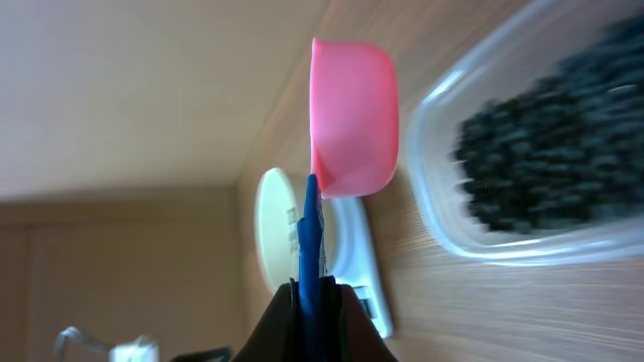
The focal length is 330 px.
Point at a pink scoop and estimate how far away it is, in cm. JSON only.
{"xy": [354, 88], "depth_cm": 12.8}
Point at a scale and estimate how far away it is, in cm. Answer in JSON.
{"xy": [352, 266], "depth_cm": 40.8}
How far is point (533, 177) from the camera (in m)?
0.192
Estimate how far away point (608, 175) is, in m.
0.162
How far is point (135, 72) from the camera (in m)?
0.578
